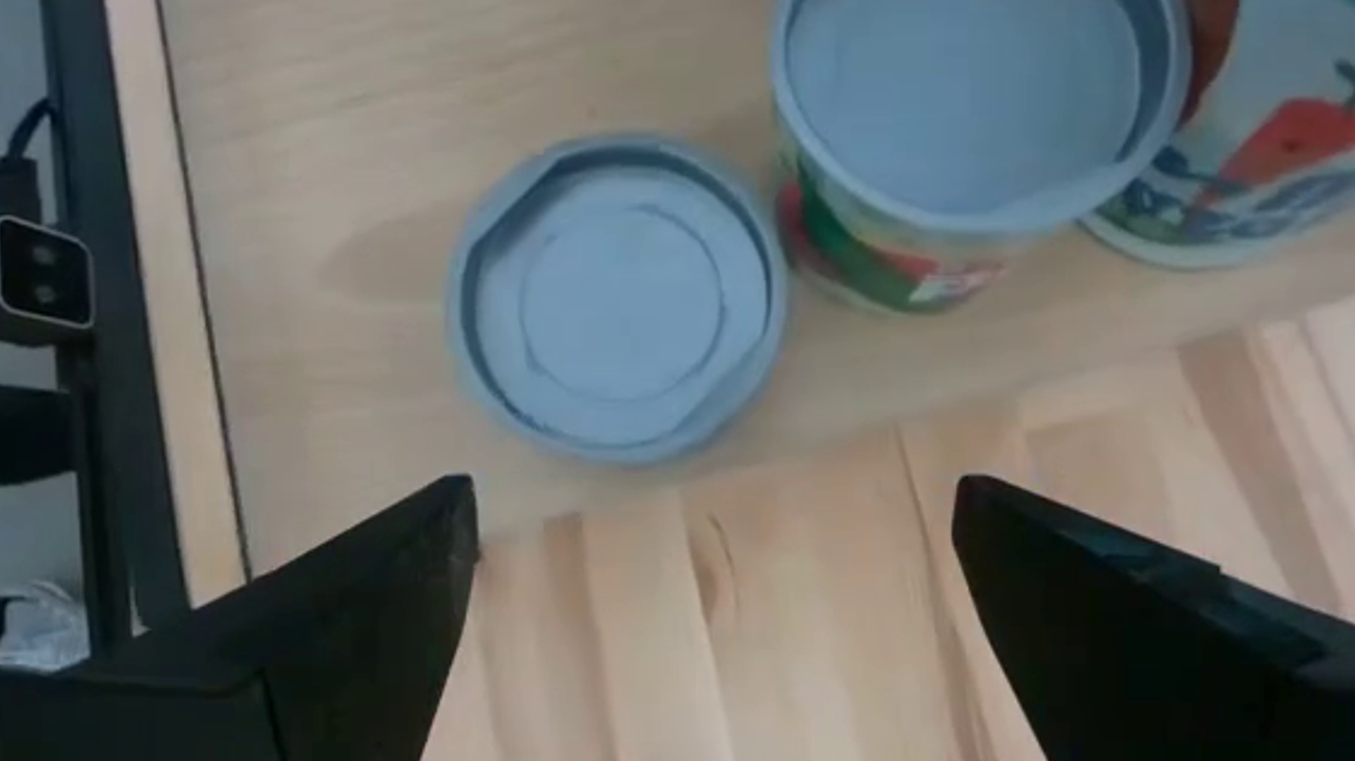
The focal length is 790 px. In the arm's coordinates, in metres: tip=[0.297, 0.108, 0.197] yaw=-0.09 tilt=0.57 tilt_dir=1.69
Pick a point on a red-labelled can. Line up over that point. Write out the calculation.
Red-labelled can: at (974, 76)
Where the gripper would land: (749, 515)
Error right in the picture ≈ 0.041 m
Error up in the picture ≈ 0.070 m
Picture right, in the arm's axes = (cos(yaw), sin(yaw)) = (cos(-0.09), sin(-0.09)) = (0.996, -0.090)
Picture up, in the arm's axes = (-sin(yaw), cos(yaw)) = (0.090, 0.996)
Move = error right × picture right + error up × picture up = 0.041 × (0.996, -0.090) + 0.070 × (0.090, 0.996) = (0.047, 0.066) m
Goal = tip + move = (0.297, 0.108) + (0.047, 0.066) = (0.344, 0.174) m
Length of the move = √(0.047² + 0.066²) = 0.081 m
Lined up before moving (within 0.02 m)? 0.081 ≥ 0.02, so no
